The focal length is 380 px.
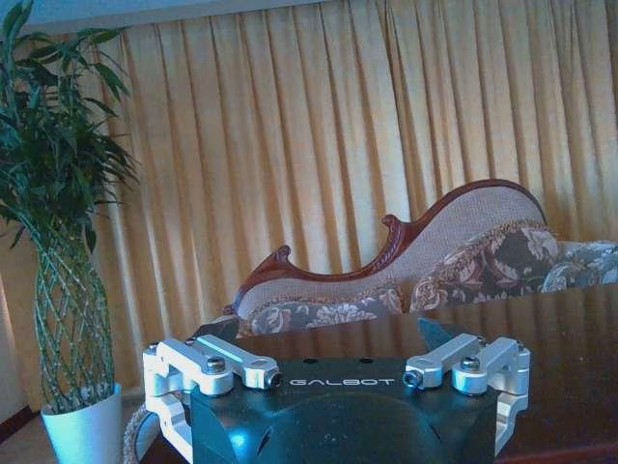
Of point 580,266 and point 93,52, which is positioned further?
point 93,52

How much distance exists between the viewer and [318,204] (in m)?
2.468

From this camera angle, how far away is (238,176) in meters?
2.447

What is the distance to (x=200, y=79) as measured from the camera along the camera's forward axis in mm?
2413

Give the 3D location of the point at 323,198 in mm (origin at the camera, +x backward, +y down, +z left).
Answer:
(-2467, -245, -83)

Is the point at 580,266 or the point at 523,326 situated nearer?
the point at 523,326

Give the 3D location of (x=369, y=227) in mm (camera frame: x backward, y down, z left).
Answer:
(-2487, -58, -386)

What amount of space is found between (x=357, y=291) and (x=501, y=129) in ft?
5.188

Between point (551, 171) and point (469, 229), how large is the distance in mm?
1153

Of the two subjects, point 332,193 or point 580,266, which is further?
point 332,193

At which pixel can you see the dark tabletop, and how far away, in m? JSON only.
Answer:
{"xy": [570, 368], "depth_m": 0.456}

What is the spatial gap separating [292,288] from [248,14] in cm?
177.9

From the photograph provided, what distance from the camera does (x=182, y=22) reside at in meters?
2.393

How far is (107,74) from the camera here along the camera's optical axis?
1.939 metres

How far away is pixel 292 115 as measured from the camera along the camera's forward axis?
2.438m

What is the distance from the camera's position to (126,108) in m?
2.404

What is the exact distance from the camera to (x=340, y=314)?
168.3 cm

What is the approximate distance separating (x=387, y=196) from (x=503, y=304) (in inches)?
70.84
